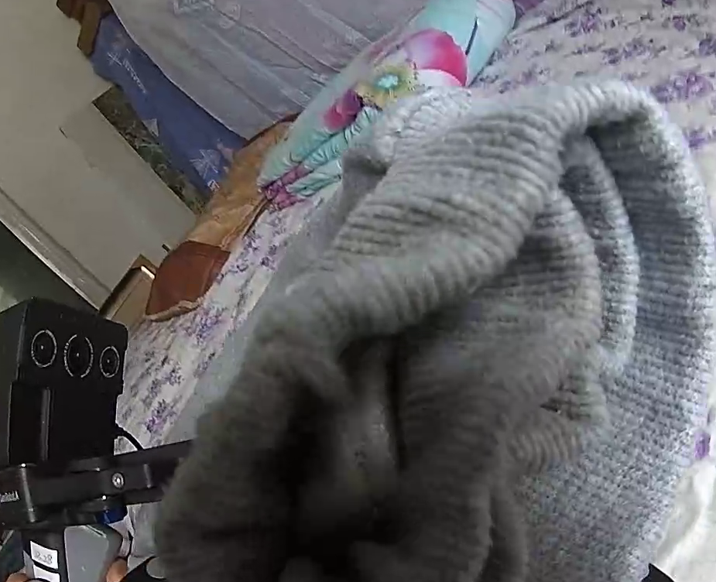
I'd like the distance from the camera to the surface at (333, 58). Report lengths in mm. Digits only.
1066
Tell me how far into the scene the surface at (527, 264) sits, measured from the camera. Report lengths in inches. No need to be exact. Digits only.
3
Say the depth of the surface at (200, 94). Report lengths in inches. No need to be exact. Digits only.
51
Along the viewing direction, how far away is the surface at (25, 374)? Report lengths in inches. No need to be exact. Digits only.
7
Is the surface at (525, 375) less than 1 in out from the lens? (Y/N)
N
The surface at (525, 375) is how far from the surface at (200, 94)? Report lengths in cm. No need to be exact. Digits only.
147
